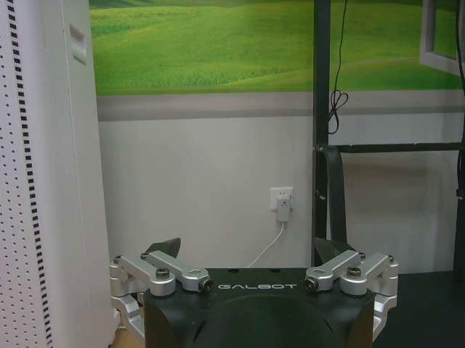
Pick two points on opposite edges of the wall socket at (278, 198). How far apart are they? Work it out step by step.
Physical size ≈ 8.1 cm
Edges: (270, 198), (293, 198)
Apparent size = 293 - 270 = 23 px
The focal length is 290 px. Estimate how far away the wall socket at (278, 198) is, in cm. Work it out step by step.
Depth = focal length * physical size / apparent size = 290 * 8.1 / 23 = 102.1 cm
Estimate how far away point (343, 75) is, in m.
1.008
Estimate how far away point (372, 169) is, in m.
1.063
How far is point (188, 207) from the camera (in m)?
1.028
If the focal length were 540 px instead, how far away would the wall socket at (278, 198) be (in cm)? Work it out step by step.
Depth = focal length * physical size / apparent size = 540 * 8.1 / 23 = 190.2 cm
